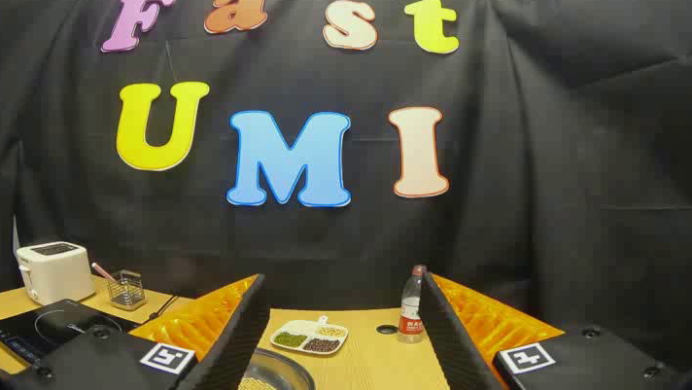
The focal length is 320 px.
When you look at this photo, can you tell me which of the two, the divided snack dish @ <309, 336> or the spot at <411, 158>, is positioned farther away from the camera that took it?
the spot at <411, 158>
The spot at <293, 302> and the spot at <573, 305>: which is further from the camera?
the spot at <293, 302>
Which is closer: the bottle @ <410, 306>, the spot at <247, 55>?
the bottle @ <410, 306>
